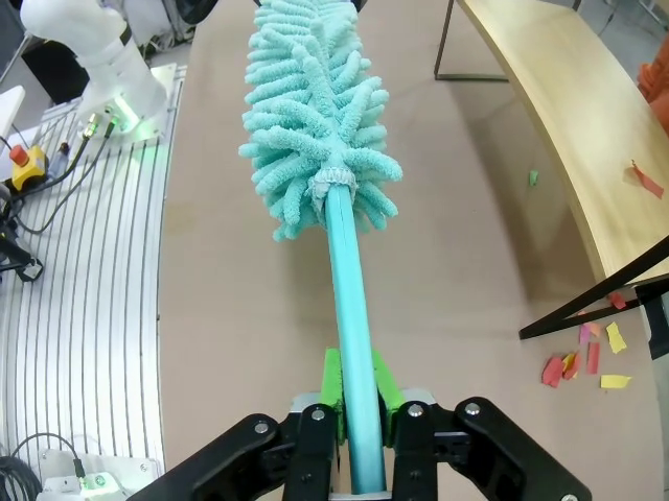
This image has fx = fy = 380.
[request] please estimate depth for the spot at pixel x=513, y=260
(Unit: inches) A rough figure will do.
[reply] roughly 15 inches
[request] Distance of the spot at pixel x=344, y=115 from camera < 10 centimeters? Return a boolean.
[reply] false
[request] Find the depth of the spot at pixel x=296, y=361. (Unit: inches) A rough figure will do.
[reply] roughly 15 inches
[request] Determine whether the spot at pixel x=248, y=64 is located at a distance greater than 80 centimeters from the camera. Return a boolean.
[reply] false
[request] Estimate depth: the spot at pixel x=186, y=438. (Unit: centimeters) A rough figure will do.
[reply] roughly 37 centimeters
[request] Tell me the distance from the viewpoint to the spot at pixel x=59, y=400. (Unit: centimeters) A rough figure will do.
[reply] roughly 54 centimeters
